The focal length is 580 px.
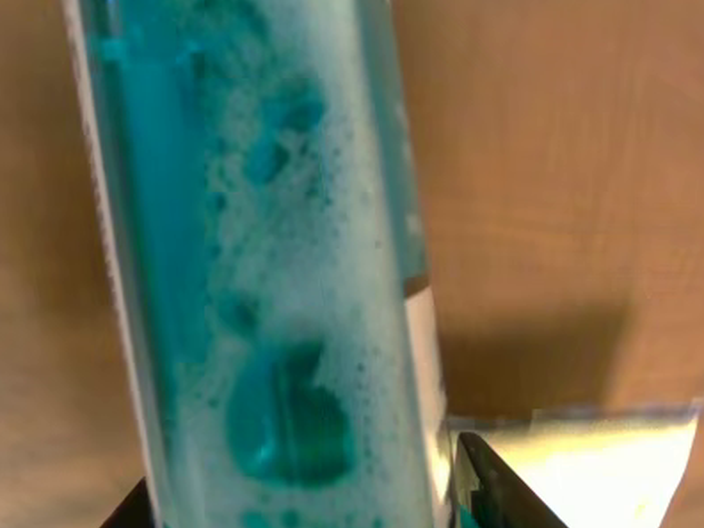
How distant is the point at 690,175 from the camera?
0.247 meters

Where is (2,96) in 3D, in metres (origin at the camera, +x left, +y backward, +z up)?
(0.069, -0.109, 0.033)

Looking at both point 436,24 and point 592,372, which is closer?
point 436,24

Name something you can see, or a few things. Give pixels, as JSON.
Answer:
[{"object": "clear bottle", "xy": [265, 285]}]

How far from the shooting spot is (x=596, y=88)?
0.209 m

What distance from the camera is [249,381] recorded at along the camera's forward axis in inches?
2.24

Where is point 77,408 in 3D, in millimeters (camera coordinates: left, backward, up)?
(61, -122, -32)

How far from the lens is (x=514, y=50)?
0.185 meters

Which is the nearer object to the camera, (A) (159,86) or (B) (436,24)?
(A) (159,86)

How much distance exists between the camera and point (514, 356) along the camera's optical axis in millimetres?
198

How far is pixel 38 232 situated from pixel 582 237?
0.576 feet

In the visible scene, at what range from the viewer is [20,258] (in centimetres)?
11.3

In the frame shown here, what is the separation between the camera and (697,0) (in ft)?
0.781

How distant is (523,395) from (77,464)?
5.68 inches

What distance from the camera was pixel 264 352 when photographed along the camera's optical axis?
0.057 metres

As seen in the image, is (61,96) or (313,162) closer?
(313,162)

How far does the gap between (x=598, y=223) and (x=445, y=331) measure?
7.9 centimetres

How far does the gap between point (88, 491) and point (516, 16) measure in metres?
0.179
